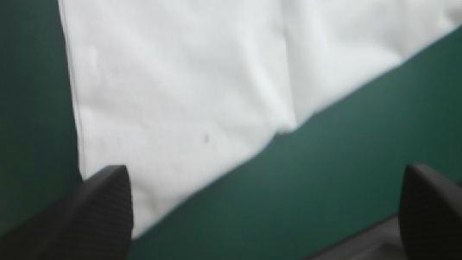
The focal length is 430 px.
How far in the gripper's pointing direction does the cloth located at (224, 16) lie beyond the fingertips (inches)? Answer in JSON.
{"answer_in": 6.4}
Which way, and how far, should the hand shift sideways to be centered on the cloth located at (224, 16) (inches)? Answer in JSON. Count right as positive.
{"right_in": -1.0}
